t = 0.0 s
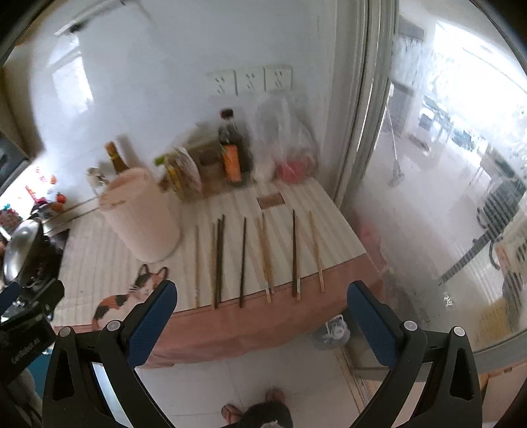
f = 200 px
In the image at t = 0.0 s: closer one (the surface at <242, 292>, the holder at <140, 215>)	the holder at <140, 215>
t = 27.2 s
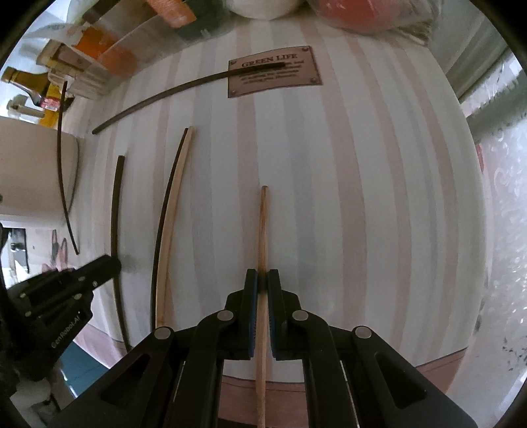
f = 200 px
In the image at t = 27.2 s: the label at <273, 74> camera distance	12.6 cm
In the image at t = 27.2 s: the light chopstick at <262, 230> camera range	12.7 cm
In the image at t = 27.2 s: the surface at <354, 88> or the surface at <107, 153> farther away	the surface at <107, 153>
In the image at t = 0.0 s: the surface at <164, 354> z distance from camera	35.0 cm
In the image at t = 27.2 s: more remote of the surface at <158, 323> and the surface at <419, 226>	the surface at <158, 323>
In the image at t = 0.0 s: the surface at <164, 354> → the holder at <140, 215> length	31.5 cm
